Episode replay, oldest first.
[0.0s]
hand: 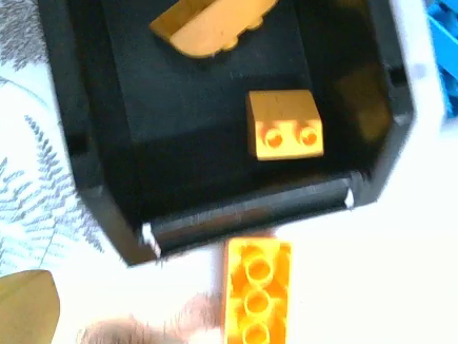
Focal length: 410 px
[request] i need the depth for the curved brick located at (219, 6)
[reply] 18.0 cm
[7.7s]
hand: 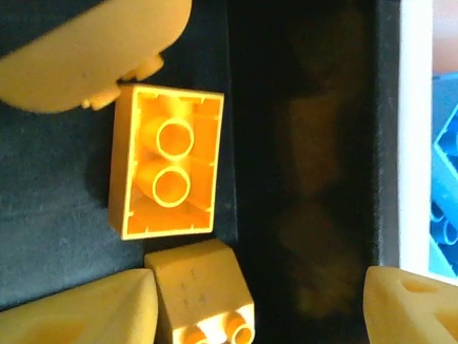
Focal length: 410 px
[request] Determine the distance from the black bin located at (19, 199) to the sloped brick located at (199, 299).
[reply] 6.8 cm
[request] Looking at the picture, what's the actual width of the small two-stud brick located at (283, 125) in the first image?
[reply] 3.4 cm
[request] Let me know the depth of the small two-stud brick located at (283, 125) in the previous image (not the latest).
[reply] 18.8 cm
